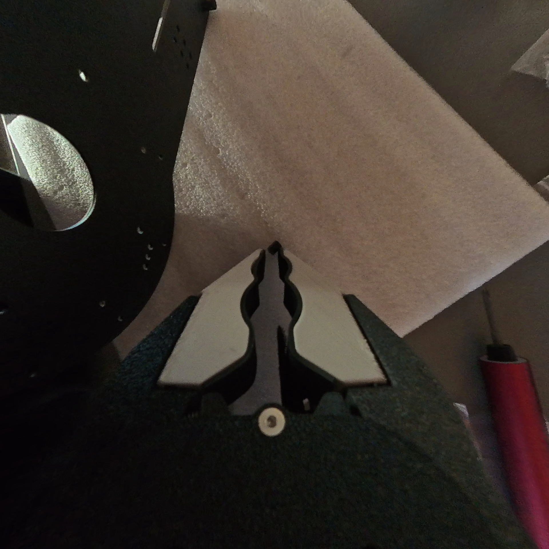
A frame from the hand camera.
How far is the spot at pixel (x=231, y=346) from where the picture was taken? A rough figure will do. 7 centimetres
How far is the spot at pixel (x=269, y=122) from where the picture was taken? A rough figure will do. 17 centimetres
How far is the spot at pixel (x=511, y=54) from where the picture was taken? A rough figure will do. 16 centimetres
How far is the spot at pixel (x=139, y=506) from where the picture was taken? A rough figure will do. 4 centimetres
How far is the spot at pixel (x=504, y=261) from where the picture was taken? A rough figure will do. 14 centimetres
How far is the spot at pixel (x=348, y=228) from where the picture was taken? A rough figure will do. 15 centimetres
